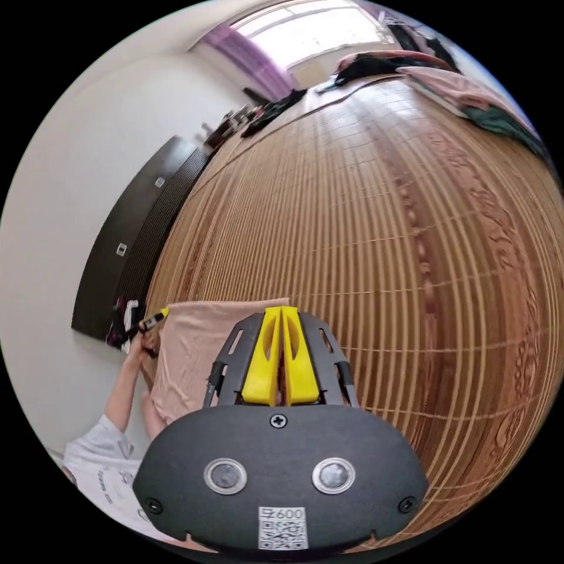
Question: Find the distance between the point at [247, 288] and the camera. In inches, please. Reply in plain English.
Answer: Measured from the camera, the point at [247, 288] is 11.0 inches away.

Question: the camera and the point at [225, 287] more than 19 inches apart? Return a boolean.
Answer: false

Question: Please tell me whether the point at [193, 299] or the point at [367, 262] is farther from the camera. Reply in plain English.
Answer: Of the point at [193, 299] and the point at [367, 262], the more remote from the camera is the point at [193, 299].

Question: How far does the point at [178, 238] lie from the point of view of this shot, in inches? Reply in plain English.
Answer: Measured from the camera, the point at [178, 238] is 29.5 inches away.

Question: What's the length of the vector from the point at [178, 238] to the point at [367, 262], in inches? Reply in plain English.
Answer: The 3D distance between the point at [178, 238] and the point at [367, 262] comes to 35.4 inches.

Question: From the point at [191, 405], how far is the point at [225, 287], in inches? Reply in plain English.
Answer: The direct distance between the point at [191, 405] and the point at [225, 287] works out to 11.2 inches.

